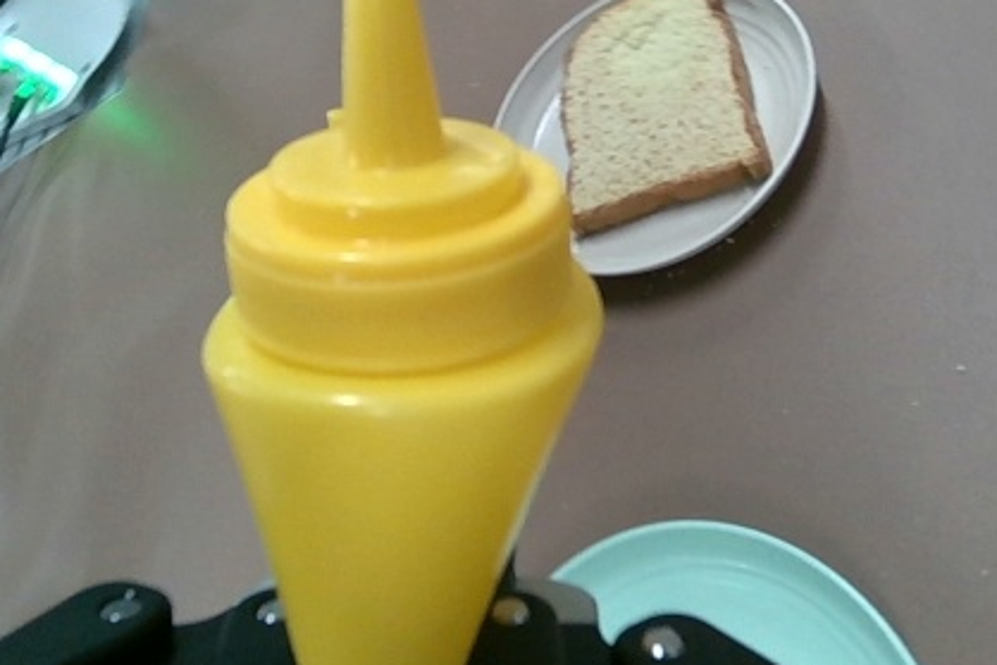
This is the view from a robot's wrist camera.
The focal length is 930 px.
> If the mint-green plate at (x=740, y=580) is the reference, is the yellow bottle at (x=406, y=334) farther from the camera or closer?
closer
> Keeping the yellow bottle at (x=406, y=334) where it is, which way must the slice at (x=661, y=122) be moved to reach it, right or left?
left
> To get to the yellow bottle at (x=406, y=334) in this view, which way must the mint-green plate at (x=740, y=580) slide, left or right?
left
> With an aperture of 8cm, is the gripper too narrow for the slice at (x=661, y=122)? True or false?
True
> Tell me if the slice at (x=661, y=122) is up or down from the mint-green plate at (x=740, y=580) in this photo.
up
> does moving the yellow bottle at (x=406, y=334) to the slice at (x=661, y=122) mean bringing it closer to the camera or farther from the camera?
farther
